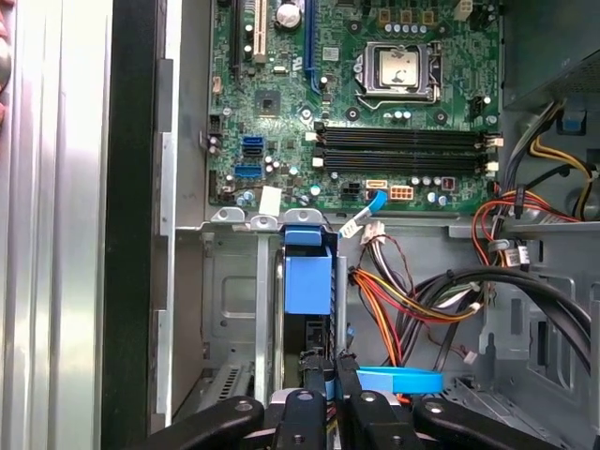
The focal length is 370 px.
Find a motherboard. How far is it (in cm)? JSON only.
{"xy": [344, 100], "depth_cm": 31.6}
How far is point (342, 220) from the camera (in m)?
0.323
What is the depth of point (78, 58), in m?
0.330
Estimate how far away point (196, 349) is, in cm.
29.3
